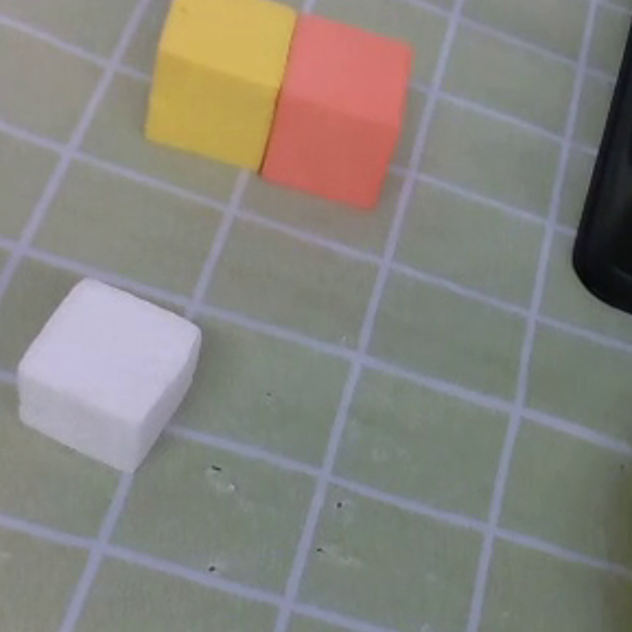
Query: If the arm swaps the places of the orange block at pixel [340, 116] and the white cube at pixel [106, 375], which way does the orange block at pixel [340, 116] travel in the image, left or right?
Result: Left.
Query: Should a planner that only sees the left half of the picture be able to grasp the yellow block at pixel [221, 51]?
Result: Yes.
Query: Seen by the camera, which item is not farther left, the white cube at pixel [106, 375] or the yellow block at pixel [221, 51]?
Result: The yellow block.
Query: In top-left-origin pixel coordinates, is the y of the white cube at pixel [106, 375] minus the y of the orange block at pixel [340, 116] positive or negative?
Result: Positive.
